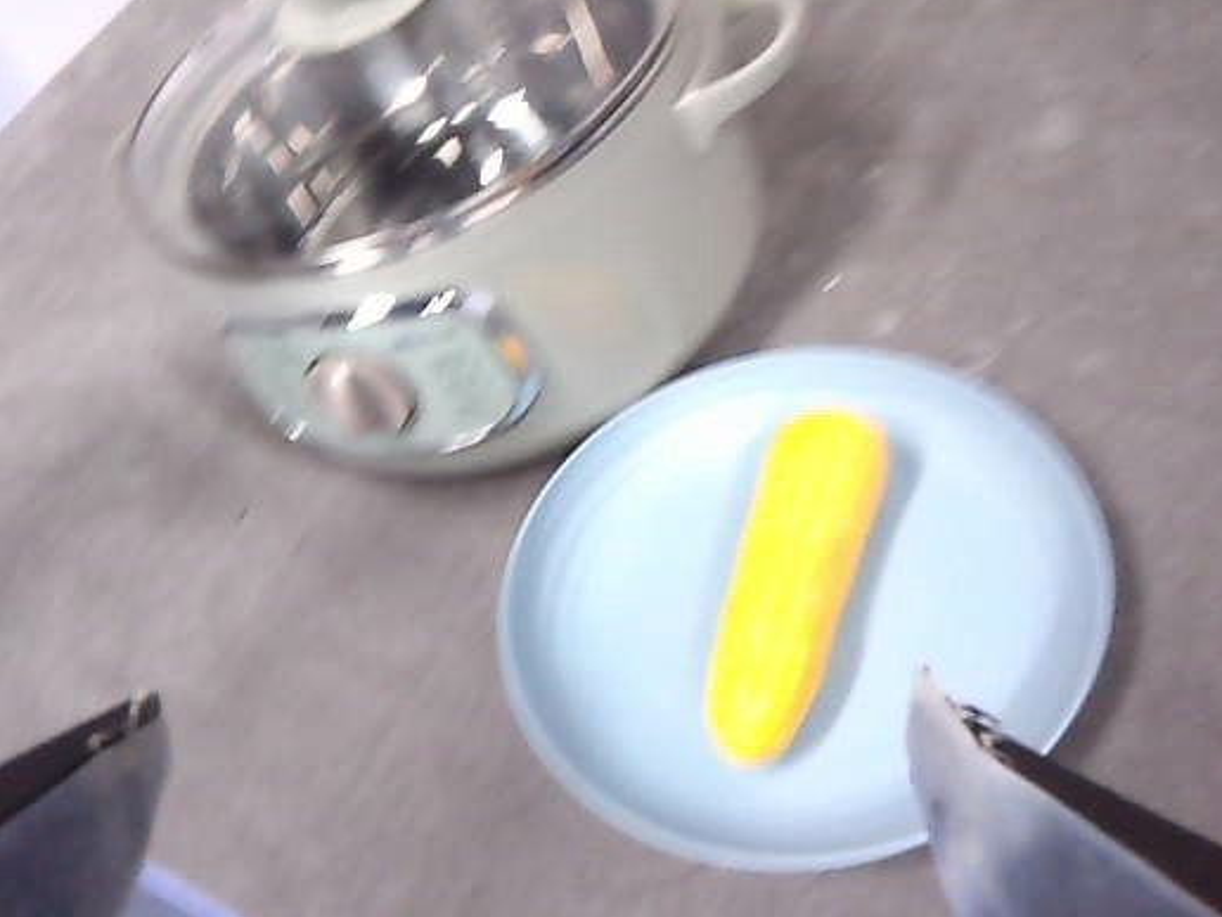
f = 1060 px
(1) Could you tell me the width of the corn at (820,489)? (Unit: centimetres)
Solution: Around 3.7 centimetres.
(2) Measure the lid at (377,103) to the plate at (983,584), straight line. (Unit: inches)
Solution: Around 13.7 inches.
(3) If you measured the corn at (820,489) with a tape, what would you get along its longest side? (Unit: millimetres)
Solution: Around 126 millimetres.
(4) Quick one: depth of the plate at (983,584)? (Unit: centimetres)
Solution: Around 35.5 centimetres.
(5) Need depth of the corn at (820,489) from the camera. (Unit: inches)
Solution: Around 14.0 inches.
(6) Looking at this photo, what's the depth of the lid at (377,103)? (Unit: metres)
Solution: Around 0.506 metres.
